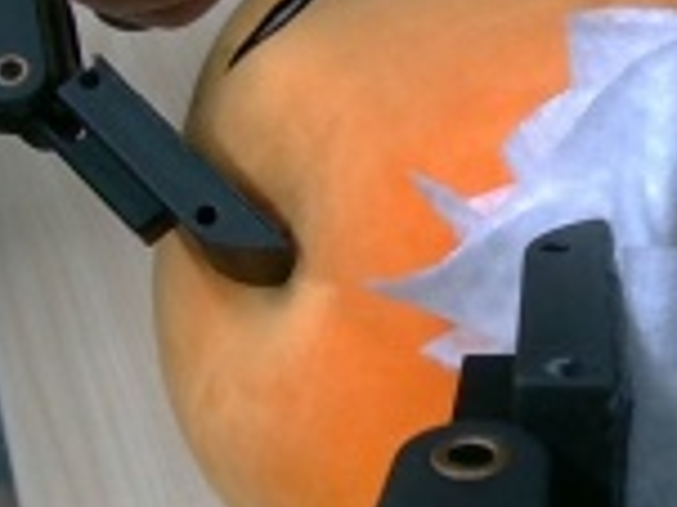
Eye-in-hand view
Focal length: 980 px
> Along the viewing direction, how far away is the point at (x=356, y=338)? Tell me briefly.
11.6 cm from the camera.
> For this image, is the camera closer to the point at (x=365, y=432) or not, when compared with the point at (x=603, y=423)?
no
> does the point at (x=464, y=450) exceed 4 cm in distance from the camera
yes
> How far is the point at (x=338, y=20) to the point at (x=464, y=450)? Tell me briefly.
My estimate is 10.4 cm.
